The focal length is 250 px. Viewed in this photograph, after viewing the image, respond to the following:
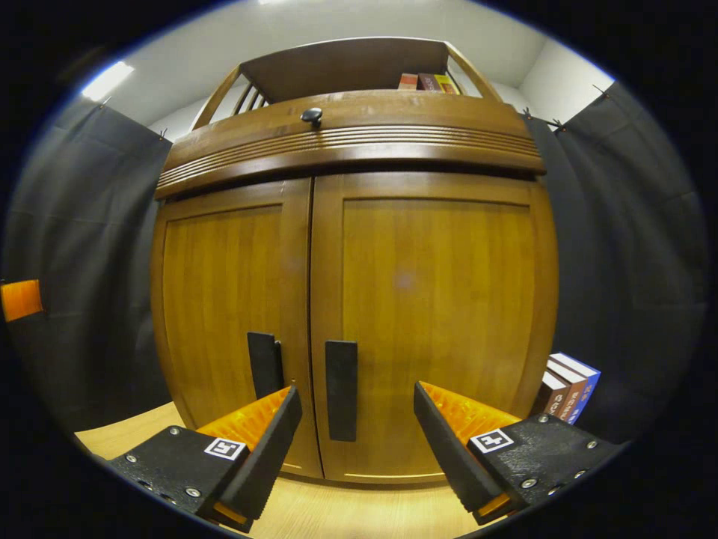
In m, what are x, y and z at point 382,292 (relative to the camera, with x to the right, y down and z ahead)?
(0.025, 0.027, 0.249)

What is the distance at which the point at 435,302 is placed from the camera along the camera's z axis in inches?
9.50

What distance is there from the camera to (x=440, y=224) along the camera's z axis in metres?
0.24

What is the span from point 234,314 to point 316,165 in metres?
0.23

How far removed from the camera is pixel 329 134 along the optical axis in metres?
0.25

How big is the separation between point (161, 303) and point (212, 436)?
13.84 inches

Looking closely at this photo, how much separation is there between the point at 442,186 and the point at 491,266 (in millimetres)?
113

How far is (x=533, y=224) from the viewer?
0.23m

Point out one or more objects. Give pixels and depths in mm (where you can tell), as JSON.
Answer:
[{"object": "pale wooden table", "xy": [330, 516]}, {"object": "shoe cabinet", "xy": [351, 299], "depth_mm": 253}]

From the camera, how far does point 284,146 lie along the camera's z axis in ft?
0.82

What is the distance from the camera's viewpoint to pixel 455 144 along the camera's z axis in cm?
22.9

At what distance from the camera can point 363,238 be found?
0.25 meters

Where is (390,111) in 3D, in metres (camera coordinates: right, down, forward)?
(0.044, -0.232, 0.246)

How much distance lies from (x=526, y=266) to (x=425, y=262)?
12.5cm

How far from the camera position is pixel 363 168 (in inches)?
9.99
